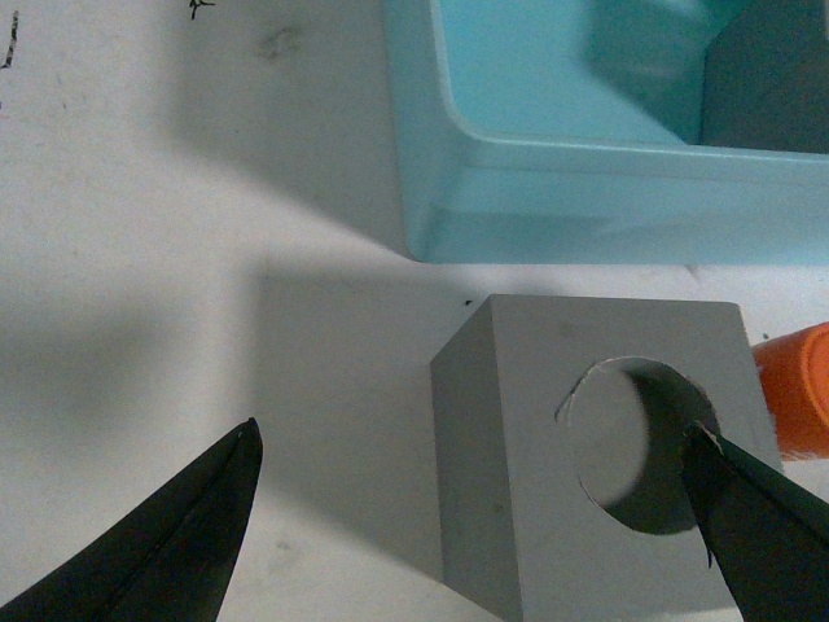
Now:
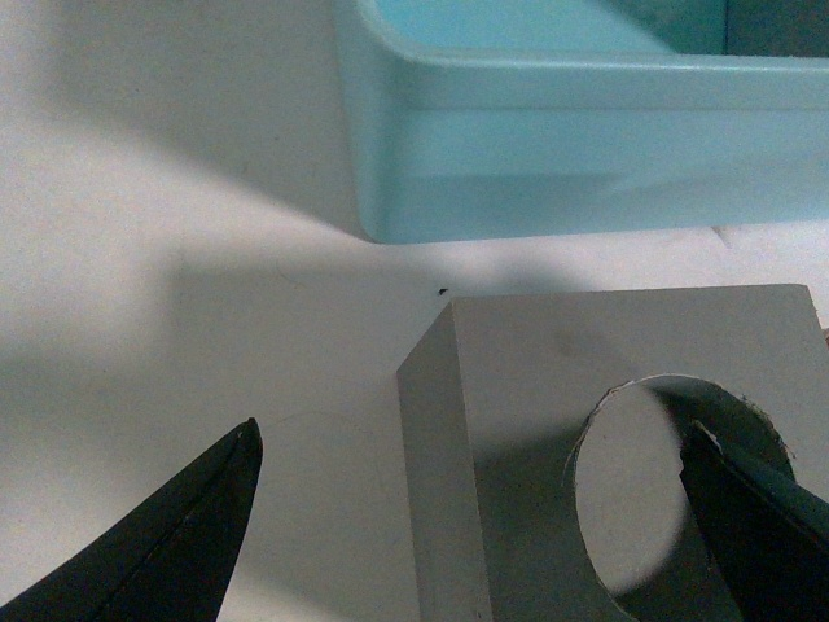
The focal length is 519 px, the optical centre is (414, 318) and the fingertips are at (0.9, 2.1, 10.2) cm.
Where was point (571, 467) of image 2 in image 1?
[567, 415]
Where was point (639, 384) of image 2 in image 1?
[615, 361]
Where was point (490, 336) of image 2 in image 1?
[516, 321]
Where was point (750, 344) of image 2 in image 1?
[695, 340]
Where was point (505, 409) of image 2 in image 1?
[524, 370]
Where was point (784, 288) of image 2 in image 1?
[722, 304]
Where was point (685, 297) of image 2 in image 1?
[652, 306]
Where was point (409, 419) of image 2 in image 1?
[441, 391]
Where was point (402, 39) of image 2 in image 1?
[471, 124]
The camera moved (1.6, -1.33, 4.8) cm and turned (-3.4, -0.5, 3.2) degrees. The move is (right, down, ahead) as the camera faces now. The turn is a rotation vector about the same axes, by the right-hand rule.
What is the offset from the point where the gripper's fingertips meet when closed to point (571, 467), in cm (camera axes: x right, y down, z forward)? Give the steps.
In image 1: (567, 415)
Lens distortion: small
Corrected for the turn = (567, 415) rotated by (3.4, 0.5, -3.2) degrees = (575, 375)
Shift in y = 375 - 467 = -92 px
Pixels from centre = 375 - 318 = 57 px
Depth = (focal length × move down - pixels from centre × move ahead) / shift = (519 × (-1.33) - 57 × 4.8) / (-92) = (-690.27 - 273.6) / (-92) = -963.87 / (-92) = 10.5 cm
Right of the camera = (x - centre x) × depth / focal length = (571 - 414) × 10.5 / 519 = 3.2 cm
Down from the camera = (y - centre y) × depth / focal length = (467 - 318) × 10.5 / 519 = 3.0 cm
From the fingertips = (right, down, depth) - fingertips = (3.2, 3.0, 10.5) - (0.9, 2.1, 10.2) = (2.3, 0.9, 0.3) cm
Would closing now pinch that exact spot? maybe
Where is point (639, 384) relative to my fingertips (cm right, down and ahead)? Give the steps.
In image 1: (615, 361)
Lens distortion: small
Corrected for the turn = (615, 361) rotated by (3.4, 0.5, -3.2) degrees = (621, 319)
Shift in y = 319 - 384 = -65 px
Pixels from centre = 319 - 318 = 1 px
Depth = (focal length × move down - pixels from centre × move ahead) / shift = (519 × (-1.33) - 1 × 4.8) / (-65) = (-690.27 - 4.8) / (-65) = -695.07 / (-65) = 10.7 cm
Right of the camera = (x - centre x) × depth / focal length = (639 - 414) × 10.7 / 519 = 4.6 cm
Down from the camera = (y - centre y) × depth / focal length = (384 - 318) × 10.7 / 519 = 1.4 cm
From the fingertips = (right, down, depth) - fingertips = (4.6, 1.4, 10.7) - (0.9, 2.1, 10.2) = (3.7, -0.7, 0.5) cm
Would closing now pinch that exact spot? maybe
